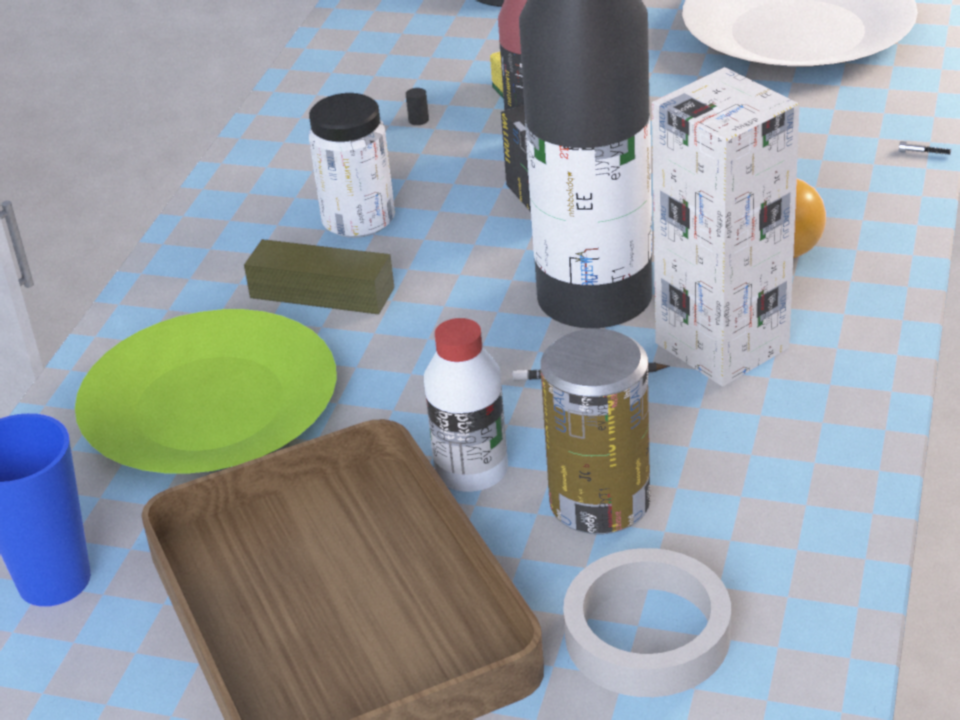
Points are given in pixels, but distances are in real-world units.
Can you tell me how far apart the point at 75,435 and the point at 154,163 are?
1989mm

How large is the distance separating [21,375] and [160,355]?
0.79m

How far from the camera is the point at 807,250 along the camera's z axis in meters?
1.35

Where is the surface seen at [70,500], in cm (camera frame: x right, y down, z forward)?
(-25.1, 8.6, 108.6)

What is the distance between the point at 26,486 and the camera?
105.1 centimetres

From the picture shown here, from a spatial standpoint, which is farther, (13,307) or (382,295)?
(13,307)

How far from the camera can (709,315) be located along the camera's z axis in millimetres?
1221

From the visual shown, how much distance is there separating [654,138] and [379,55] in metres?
0.55

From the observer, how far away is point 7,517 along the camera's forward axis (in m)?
1.07

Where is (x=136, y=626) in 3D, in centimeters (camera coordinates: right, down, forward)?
(-21.4, 16.6, 110.3)

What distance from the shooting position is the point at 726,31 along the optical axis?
1650mm

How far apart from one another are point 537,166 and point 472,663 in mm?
376

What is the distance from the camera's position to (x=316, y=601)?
1104 mm

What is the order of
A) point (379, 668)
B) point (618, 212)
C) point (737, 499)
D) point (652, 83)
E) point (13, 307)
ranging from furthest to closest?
point (13, 307) > point (652, 83) > point (618, 212) > point (737, 499) > point (379, 668)

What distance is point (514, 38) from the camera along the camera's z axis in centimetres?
141.3

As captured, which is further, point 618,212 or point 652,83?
point 652,83

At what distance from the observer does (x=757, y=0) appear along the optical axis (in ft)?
5.56
